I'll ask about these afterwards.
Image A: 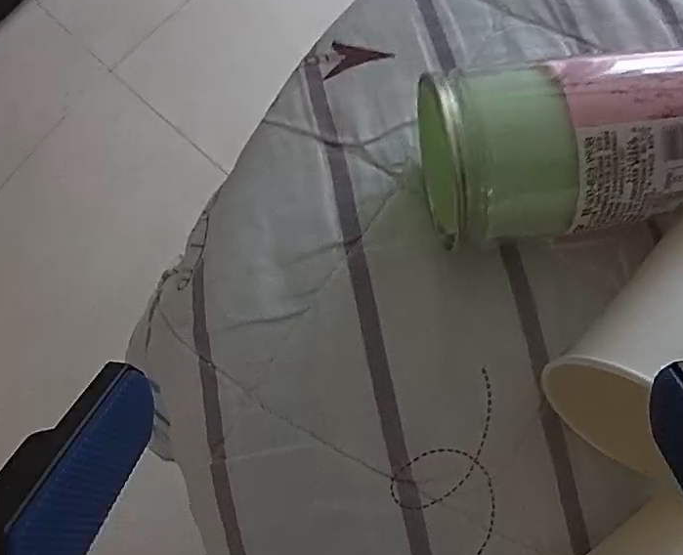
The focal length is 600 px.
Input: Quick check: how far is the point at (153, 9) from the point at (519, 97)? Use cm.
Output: 118.3 cm
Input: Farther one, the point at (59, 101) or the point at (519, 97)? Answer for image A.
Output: The point at (59, 101)
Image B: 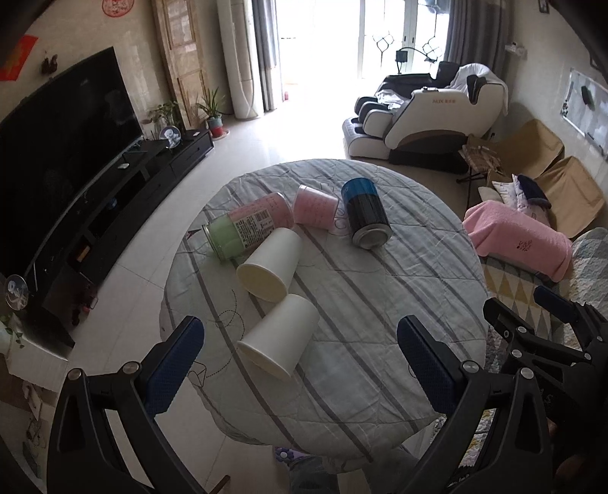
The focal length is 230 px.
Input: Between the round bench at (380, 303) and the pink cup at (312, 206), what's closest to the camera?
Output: The round bench
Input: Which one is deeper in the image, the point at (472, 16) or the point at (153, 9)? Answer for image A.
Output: The point at (153, 9)
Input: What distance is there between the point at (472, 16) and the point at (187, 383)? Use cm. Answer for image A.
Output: 21.0 cm
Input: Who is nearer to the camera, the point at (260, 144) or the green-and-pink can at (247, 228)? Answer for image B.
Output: The green-and-pink can at (247, 228)
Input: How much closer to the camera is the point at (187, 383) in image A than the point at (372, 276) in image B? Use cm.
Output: 9.9 cm
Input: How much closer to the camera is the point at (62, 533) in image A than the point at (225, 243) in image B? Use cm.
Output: 23.9 cm
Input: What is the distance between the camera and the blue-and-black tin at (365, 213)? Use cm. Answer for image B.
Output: 33.5 cm
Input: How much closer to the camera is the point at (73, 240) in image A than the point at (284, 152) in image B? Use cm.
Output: 80.8 cm
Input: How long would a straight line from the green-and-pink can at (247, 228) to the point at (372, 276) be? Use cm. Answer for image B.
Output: 19.5 cm
